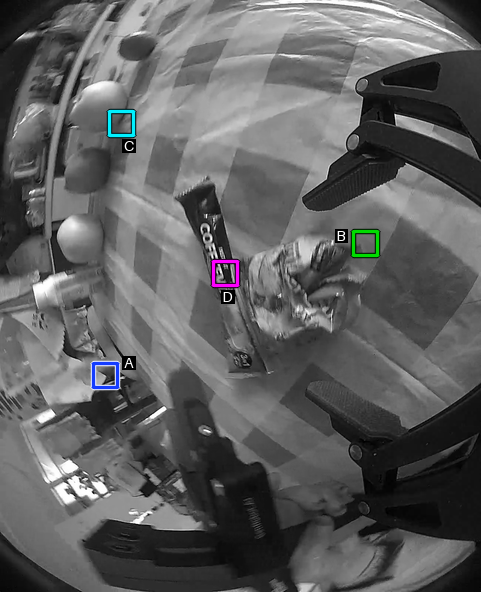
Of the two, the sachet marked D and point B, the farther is the sachet marked D.
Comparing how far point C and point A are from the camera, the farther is point A.
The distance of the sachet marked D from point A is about 140.4 cm.
